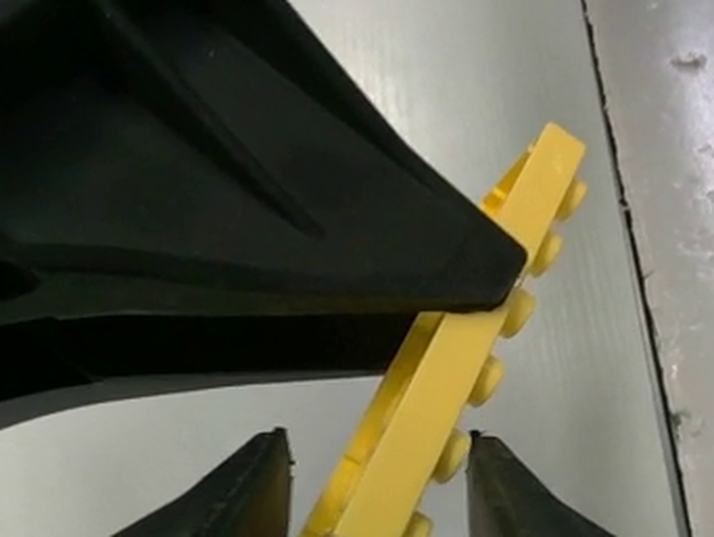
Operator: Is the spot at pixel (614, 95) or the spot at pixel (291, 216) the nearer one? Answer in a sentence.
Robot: The nearer one is the spot at pixel (291, 216).
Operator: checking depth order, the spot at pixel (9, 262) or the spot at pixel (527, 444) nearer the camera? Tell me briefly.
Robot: The spot at pixel (9, 262), by the look of it.
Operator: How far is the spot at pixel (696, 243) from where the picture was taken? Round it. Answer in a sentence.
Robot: The depth is 36 cm.
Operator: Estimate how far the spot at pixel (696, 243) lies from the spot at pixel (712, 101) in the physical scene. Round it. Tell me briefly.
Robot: About 7 cm.
